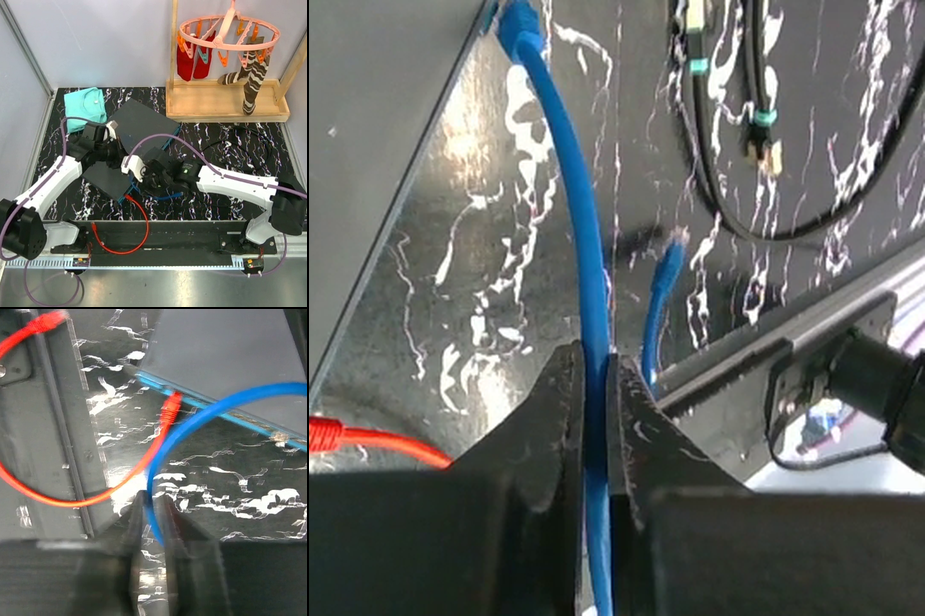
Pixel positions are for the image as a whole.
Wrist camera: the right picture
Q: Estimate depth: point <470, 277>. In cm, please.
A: Depth: 29.2 centimeters.
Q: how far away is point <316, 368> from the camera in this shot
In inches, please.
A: Roughly 8.3 inches.
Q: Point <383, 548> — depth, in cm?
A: Point <383, 548> sits about 3.6 centimeters away.
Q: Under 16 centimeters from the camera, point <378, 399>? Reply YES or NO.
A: NO
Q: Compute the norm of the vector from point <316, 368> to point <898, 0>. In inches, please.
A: approx 17.7 inches
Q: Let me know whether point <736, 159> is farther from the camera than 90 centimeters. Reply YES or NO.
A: NO
